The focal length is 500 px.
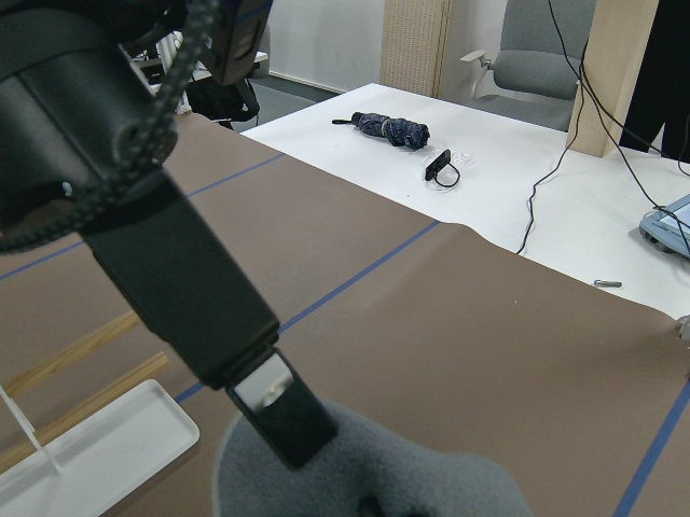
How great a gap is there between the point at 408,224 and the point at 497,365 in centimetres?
31.1

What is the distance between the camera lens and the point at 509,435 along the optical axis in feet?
1.636

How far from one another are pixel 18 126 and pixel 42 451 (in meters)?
0.480

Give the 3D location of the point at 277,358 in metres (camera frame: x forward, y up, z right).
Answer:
(0.176, -0.036, -0.024)

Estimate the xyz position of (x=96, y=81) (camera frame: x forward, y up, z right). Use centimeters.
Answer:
(15.7, 5.5, -7.9)

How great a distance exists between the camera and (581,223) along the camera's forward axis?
0.974 m

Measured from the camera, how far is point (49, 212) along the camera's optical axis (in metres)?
0.155

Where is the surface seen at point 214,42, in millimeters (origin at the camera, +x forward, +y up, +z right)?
(216, 93, -57)

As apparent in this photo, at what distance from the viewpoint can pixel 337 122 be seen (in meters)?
1.449

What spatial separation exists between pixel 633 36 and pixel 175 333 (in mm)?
1216

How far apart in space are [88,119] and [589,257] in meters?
0.897

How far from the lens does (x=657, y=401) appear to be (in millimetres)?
520

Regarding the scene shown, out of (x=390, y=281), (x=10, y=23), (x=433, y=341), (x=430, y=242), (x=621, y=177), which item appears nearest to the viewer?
(x=10, y=23)

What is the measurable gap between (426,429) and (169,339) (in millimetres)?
402

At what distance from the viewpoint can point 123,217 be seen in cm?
15.9

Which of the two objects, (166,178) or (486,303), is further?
(486,303)

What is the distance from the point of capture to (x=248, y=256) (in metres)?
0.767

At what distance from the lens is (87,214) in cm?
15.3

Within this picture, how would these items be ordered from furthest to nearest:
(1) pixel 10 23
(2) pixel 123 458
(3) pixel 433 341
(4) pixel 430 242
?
(4) pixel 430 242 → (3) pixel 433 341 → (2) pixel 123 458 → (1) pixel 10 23

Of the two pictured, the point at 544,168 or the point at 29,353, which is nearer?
the point at 29,353

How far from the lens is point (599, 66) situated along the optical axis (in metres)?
1.119

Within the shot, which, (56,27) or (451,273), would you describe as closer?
(56,27)

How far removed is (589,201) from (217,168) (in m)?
0.772
